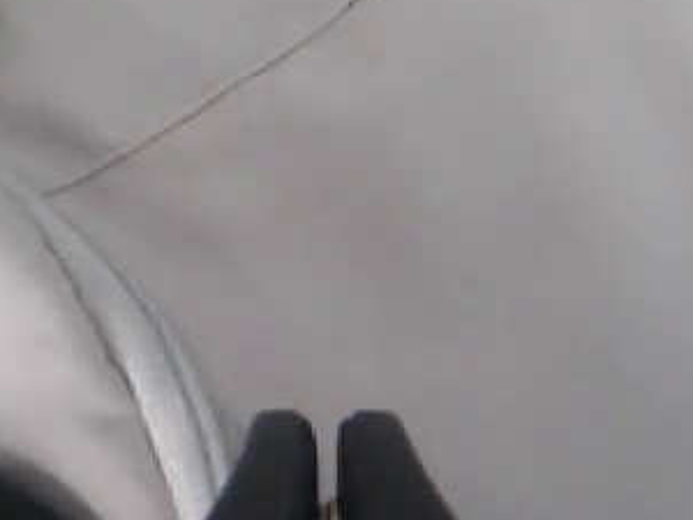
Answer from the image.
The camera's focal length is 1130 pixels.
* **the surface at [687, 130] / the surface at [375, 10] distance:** 81 mm.
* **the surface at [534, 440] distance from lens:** 243 mm.
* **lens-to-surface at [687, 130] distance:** 279 mm.
